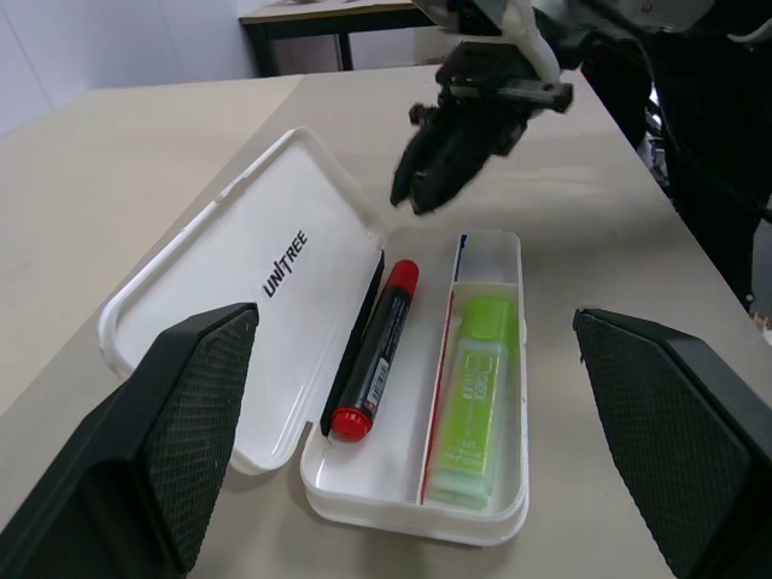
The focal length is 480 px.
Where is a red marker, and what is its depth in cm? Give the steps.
Pixel: (360, 398)
Edges: (361, 344), (392, 356)
Span in the image = √((392 - 361)² + (356 - 344)²) = 33 px
Actual span ≈ 1.5 cm
Distance = focal length · actual span / span in the image = 480 · 1.5 / 33 = 21.8 cm
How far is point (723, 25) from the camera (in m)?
0.261
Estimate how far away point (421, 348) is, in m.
0.249
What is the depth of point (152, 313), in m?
0.161
